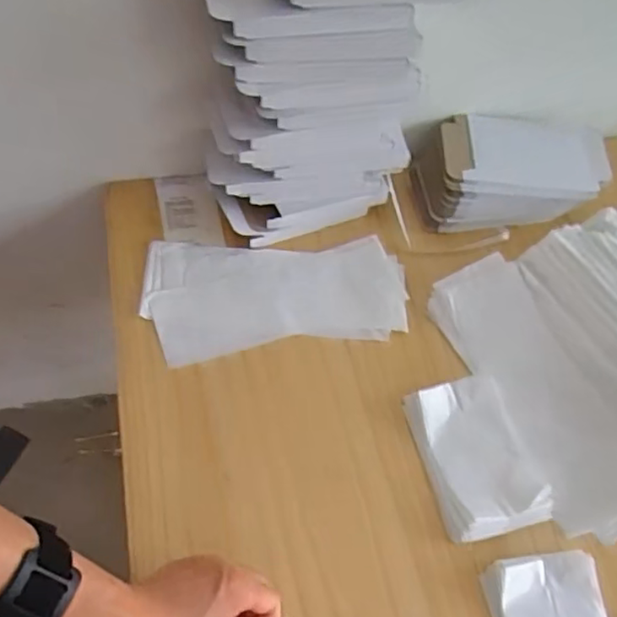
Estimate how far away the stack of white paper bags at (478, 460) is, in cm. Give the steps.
Edges: (452, 381), (506, 533)
Physical size ~ 14.0 cm
Apparent size = sqrt((506 - 452)**2 + (533 - 381)**2) = 161 px
Focal length ~ 630 px
Depth = focal length * physical size / apparent size = 630 * 14.0 / 161 = 54.8 cm
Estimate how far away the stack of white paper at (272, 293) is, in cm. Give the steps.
Edges: (139, 306), (408, 297)
Physical size ~ 26.8 cm
Apparent size = sqrt((408 - 139)**2 + (306 - 297)**2) = 269 px
Depth = focal length * physical size / apparent size = 630 * 26.8 / 269 = 62.8 cm
